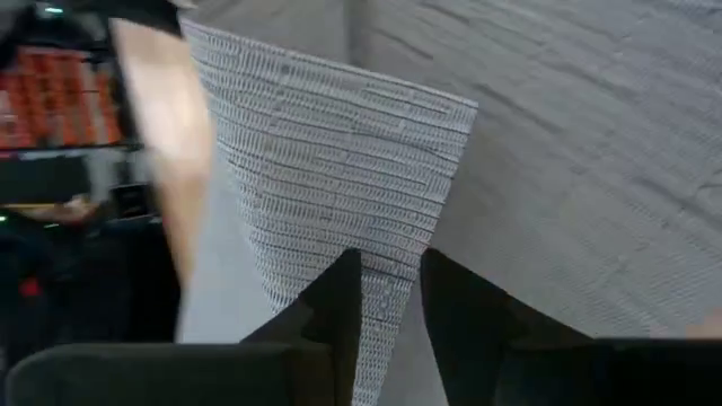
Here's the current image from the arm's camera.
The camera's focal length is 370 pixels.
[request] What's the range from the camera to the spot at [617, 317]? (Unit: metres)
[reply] Approximately 0.108 m.
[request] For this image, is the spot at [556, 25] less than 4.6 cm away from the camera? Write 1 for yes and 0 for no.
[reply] 0
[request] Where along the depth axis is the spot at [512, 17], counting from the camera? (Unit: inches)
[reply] Its depth is about 4.8 in.
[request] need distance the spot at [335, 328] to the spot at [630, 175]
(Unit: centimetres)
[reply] About 9.7 cm.
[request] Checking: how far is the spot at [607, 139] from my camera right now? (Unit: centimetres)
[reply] It's roughly 10.7 cm from the lens.
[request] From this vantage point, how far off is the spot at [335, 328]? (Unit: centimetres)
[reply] It's 6.2 cm away.
